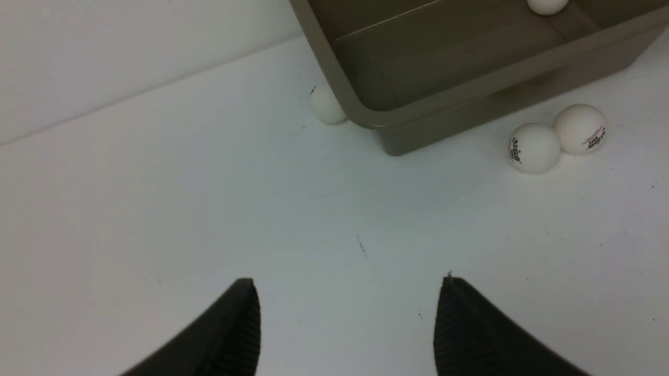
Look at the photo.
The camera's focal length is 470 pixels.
How far into the scene is the surface at column 201, row 296, counting from the camera?
Approx. 0.380 m
Find out if the surface at column 502, row 33 is farther than 0.27 m from the camera
Yes
I'd like to know the distance between the surface at column 114, row 292 and the surface at column 530, row 233.
Approx. 0.340 m
distance the surface at column 210, row 320 and the surface at column 201, row 296
Approx. 0.306 m
The surface at column 210, row 320 or the surface at column 114, row 292, farther from camera?
The surface at column 114, row 292
